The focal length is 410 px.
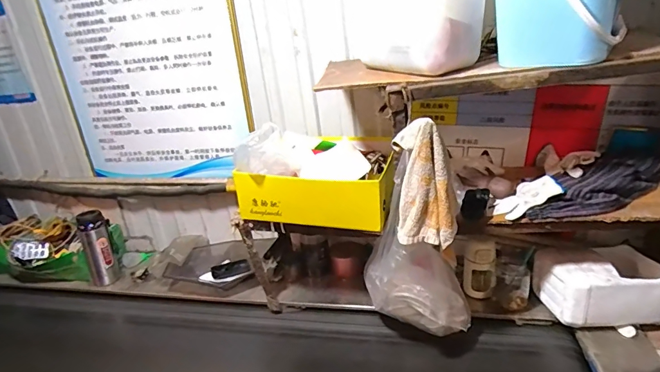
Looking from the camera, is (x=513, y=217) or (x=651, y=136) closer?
(x=513, y=217)

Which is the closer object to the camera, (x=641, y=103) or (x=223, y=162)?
(x=641, y=103)

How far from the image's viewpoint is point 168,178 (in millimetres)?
1251

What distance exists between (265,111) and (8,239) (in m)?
0.962

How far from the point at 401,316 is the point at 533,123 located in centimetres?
56.7

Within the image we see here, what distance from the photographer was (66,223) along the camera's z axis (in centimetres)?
134.7

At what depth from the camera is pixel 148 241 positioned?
4.627 ft

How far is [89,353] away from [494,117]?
118.3cm

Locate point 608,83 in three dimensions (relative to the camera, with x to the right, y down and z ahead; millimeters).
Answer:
(629, -230, 923)

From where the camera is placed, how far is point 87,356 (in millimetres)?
1038

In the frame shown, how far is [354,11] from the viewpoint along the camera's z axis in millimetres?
1008

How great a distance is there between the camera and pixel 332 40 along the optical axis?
41.79 inches

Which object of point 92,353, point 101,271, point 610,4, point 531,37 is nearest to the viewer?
point 610,4

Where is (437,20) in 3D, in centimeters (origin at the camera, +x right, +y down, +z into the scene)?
(19.3, -29.6, 73.2)

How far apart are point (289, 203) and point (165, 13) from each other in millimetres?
669

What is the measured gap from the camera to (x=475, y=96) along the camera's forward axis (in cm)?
100.6

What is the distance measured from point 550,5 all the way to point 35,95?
4.707ft

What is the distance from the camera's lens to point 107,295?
4.000 feet

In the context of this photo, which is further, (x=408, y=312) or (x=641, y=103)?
(x=641, y=103)

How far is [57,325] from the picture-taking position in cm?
112.9

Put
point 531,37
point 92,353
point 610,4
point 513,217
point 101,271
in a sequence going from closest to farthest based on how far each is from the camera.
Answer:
1. point 610,4
2. point 531,37
3. point 513,217
4. point 92,353
5. point 101,271

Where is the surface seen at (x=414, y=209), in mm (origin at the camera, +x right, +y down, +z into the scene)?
(155, 43, 752)

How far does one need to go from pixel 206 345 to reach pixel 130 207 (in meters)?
0.599
